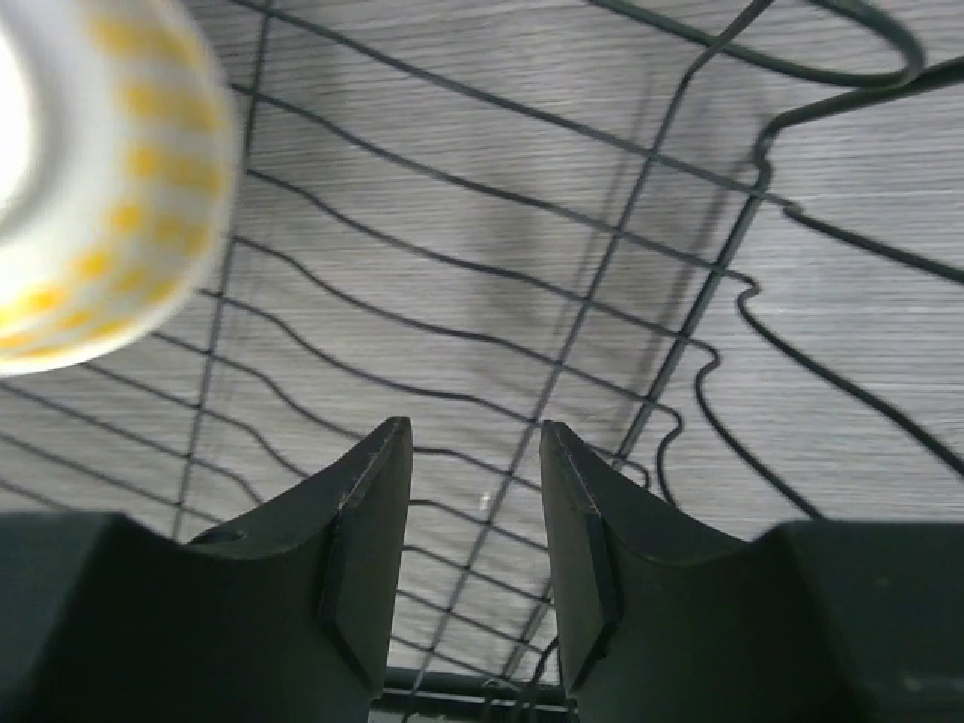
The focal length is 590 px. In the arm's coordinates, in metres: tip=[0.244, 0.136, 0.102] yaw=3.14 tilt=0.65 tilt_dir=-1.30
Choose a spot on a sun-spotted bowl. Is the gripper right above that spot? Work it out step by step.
Sun-spotted bowl: pixel (112, 282)
Where the gripper would land: (523, 351)
Gap right in the picture ≈ -0.088 m
Gap up in the picture ≈ 0.036 m
Picture right, in the arm's axes = (cos(yaw), sin(yaw)) = (cos(3.14), sin(3.14)) = (-1.000, 0.002)
Picture up, in the arm's axes = (-sin(yaw), cos(yaw)) = (-0.002, -1.000)
Move = gap right × picture right + gap up × picture up = -0.088 × (-1.000, 0.002) + 0.036 × (-0.002, -1.000) = (0.088, -0.036) m
Goal = tip + move = (0.244, 0.136) + (0.088, -0.036) = (0.332, 0.100) m
Distance to move = √(0.088² + (-0.036)²) = 0.095 m
Lined up (within 0.02 m)? 0.095 ≥ 0.02, so no
